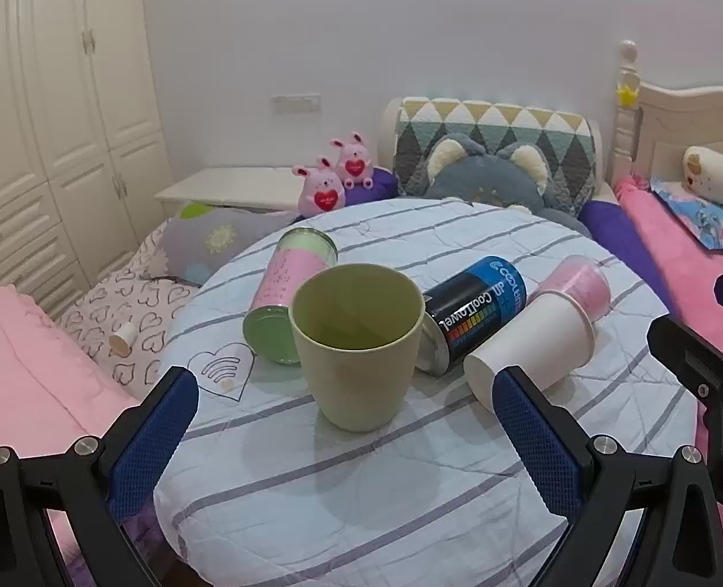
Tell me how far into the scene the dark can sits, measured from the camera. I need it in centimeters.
approximately 26.3cm
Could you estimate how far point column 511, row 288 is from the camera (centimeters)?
approximately 28.6cm
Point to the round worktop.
column 351, row 524
